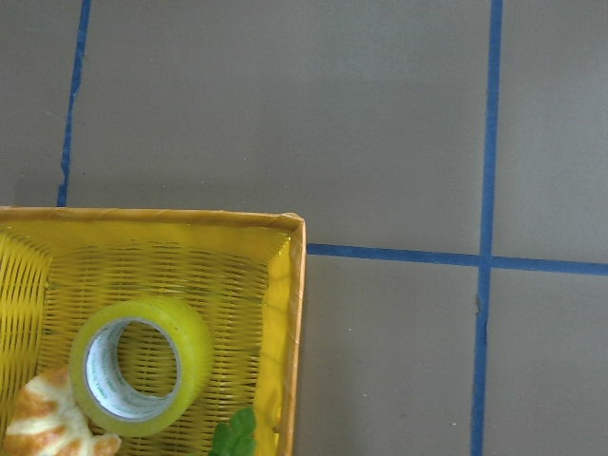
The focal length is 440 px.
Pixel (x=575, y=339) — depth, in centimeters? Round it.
37 centimetres

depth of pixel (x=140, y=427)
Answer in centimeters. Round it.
35 centimetres

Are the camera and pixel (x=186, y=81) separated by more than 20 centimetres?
Yep

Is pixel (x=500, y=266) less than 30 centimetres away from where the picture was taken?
Nope

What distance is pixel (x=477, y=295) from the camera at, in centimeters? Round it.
38 centimetres

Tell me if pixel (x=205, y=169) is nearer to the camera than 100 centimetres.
Yep

